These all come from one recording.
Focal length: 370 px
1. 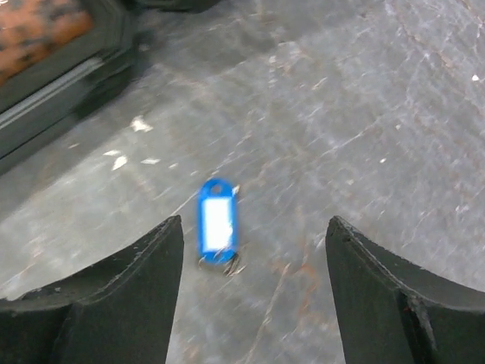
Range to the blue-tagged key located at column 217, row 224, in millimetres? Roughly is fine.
217
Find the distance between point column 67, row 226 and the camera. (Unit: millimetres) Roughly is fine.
210
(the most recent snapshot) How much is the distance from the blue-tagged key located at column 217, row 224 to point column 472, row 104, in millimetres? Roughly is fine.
198
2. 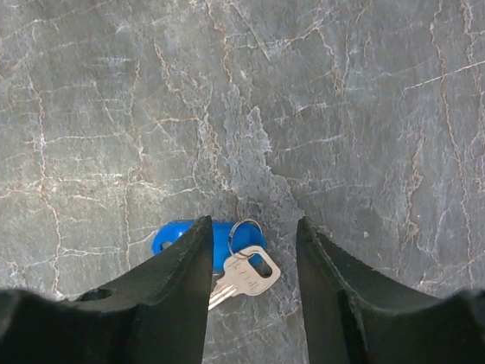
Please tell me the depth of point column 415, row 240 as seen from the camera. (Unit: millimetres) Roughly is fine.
172
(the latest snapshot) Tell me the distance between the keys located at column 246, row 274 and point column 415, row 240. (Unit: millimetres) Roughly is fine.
81
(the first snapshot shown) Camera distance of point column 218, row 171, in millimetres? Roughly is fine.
225
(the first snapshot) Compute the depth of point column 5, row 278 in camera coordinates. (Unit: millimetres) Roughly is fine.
203
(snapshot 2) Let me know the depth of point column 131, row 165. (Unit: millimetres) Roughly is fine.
160
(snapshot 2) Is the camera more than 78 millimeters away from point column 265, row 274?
Yes.
